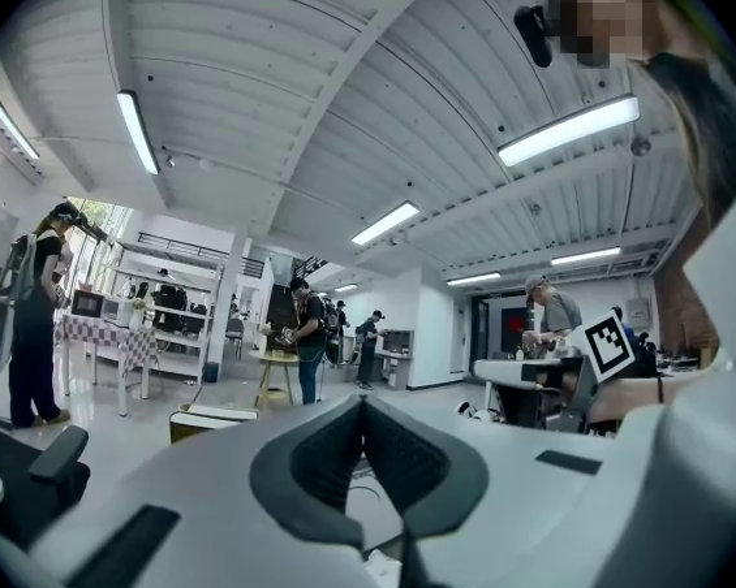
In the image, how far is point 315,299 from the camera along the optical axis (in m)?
2.164

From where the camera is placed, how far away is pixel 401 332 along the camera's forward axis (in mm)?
4336

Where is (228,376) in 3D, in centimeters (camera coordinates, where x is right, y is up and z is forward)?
(-241.2, -142.9, 279.0)

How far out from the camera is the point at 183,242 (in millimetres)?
5318

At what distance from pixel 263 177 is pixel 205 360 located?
289.5 cm

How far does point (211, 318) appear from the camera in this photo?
2.634m

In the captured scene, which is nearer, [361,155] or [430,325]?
[361,155]

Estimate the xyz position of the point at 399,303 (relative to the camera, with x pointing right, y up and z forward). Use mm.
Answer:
(744, -231, 4622)

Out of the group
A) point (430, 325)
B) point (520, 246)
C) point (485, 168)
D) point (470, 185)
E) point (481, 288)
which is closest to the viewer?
point (485, 168)

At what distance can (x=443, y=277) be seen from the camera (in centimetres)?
471.6

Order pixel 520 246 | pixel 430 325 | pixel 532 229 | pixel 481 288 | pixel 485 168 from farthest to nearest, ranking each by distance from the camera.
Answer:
pixel 481 288 > pixel 430 325 > pixel 520 246 > pixel 532 229 > pixel 485 168

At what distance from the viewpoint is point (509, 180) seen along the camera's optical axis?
1.795 m

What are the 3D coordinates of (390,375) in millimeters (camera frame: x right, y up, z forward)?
(487, -1766, 4038)

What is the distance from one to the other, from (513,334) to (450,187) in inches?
215.85

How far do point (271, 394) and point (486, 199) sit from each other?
338.5 centimetres

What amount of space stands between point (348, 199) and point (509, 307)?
233.87 inches

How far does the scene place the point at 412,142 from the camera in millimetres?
1628

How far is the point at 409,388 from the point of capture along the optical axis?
3888 millimetres

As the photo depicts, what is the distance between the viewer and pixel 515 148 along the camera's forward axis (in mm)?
1108

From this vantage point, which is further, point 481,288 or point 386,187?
point 481,288

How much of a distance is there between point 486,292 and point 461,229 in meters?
2.762

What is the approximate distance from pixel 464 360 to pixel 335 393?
3.870 meters

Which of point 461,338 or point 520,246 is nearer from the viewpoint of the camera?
point 520,246
